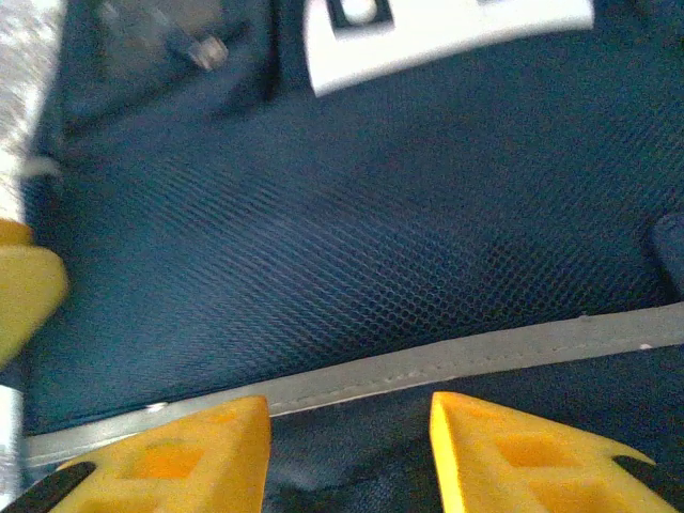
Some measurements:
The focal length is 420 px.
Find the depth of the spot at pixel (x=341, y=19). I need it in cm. approx. 17.2cm
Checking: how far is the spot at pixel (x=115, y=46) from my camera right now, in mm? approx. 219mm
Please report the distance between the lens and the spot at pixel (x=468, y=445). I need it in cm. approx. 6.9cm
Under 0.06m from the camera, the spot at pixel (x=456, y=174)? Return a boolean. false
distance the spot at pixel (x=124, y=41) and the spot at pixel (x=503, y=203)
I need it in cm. approx. 21.4cm
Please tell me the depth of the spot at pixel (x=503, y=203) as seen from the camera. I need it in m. approx. 0.121m
